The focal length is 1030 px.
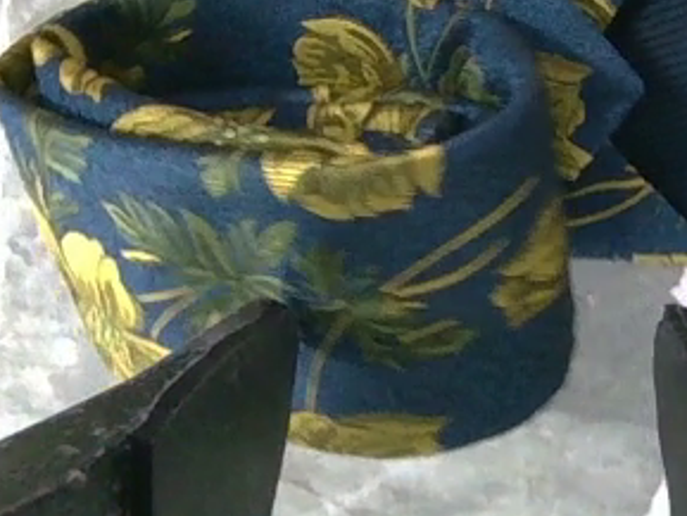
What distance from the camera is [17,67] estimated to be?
17.4 centimetres

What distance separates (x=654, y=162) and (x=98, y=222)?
0.09 meters

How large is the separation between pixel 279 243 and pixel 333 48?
0.05 m

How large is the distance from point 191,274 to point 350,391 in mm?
29

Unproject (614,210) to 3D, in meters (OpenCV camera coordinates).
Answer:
(0.048, -0.008, 0.175)

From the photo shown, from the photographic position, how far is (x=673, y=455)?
123mm

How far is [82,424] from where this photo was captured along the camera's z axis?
10.3 cm

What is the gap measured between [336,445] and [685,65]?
0.08m

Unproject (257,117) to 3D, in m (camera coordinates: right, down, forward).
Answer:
(-0.014, -0.024, 0.176)

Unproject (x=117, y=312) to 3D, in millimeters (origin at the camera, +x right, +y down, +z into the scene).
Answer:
(-34, 8, 167)

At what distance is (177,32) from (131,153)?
4.6 cm

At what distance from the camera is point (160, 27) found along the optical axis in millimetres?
187

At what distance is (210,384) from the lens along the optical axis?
11.2 cm

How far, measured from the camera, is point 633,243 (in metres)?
0.18

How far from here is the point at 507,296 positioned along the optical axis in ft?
0.49

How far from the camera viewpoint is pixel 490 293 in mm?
147

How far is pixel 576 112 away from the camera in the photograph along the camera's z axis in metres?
0.17
